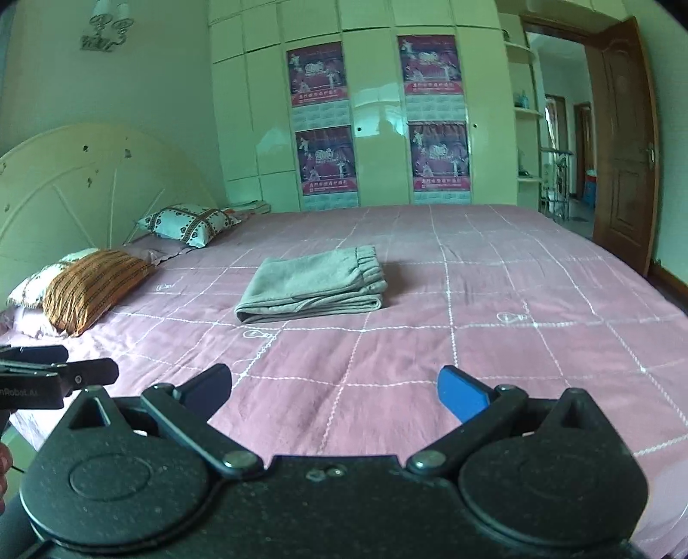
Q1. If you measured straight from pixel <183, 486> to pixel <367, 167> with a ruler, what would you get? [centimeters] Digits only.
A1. 208

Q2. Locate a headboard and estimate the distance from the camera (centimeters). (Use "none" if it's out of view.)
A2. <86, 189>, 100 cm

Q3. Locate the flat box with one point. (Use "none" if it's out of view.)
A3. none

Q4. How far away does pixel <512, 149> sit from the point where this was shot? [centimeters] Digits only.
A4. 168

